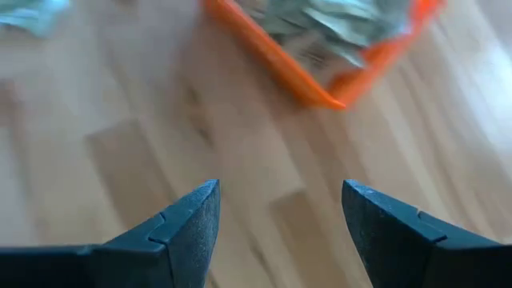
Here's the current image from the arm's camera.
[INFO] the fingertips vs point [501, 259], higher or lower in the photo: Higher.
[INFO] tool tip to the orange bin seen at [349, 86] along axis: 11.8 centimetres.
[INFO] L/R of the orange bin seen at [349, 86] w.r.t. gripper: Right.
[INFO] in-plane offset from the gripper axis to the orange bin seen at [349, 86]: Right: 6.2 centimetres and up: 2.6 centimetres.
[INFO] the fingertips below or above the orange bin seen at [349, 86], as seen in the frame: Below.
